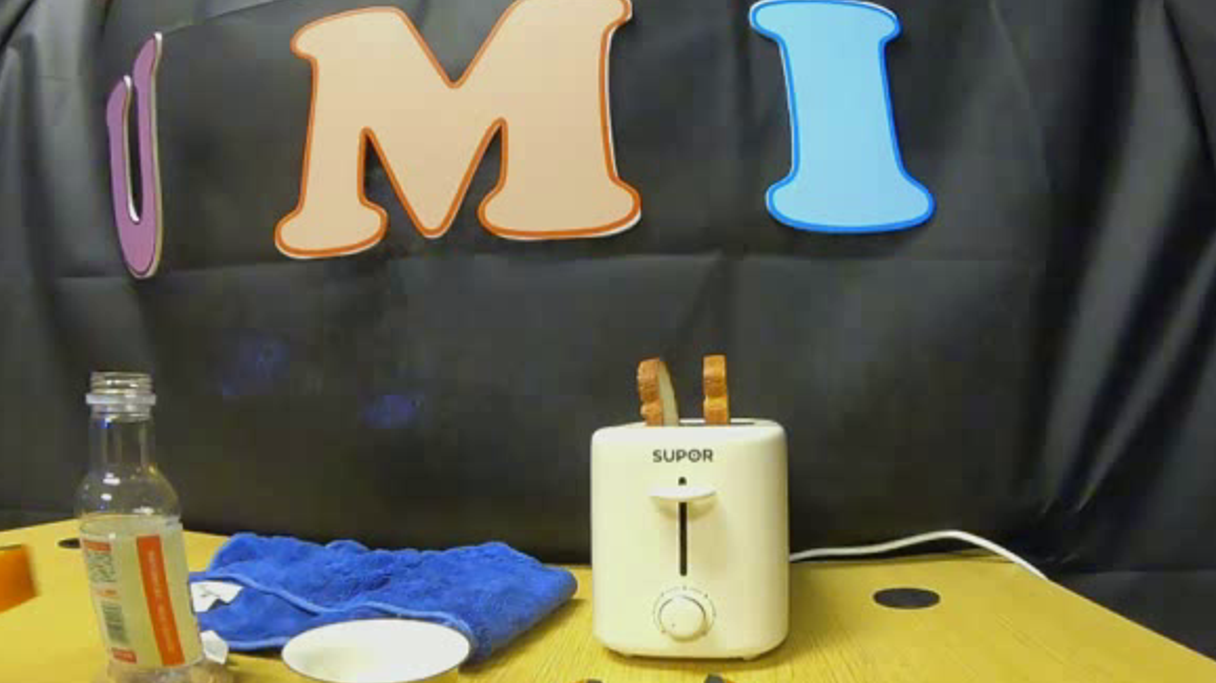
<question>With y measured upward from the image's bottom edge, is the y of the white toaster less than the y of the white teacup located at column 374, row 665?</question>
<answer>No</answer>
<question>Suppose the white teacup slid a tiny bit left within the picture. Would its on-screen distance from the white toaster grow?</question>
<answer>Yes</answer>
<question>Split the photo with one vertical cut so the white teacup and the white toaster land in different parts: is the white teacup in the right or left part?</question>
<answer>Left</answer>
